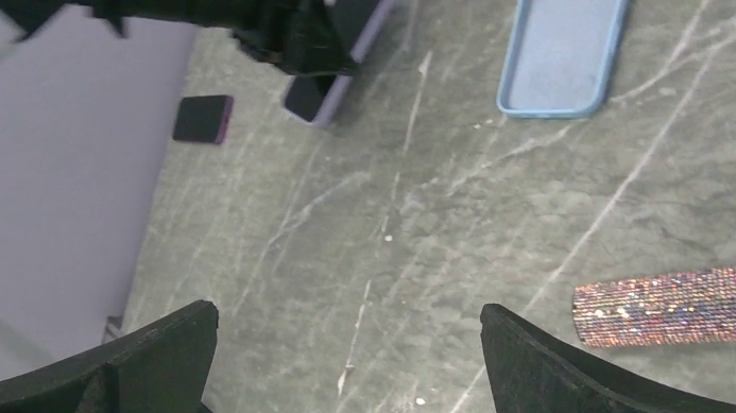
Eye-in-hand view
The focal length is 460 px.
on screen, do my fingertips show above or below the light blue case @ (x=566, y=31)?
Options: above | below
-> below
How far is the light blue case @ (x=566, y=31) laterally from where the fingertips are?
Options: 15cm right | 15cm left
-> 15cm right
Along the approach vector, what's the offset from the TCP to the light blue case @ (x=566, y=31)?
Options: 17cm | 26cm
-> 26cm
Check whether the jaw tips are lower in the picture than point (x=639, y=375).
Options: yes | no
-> no
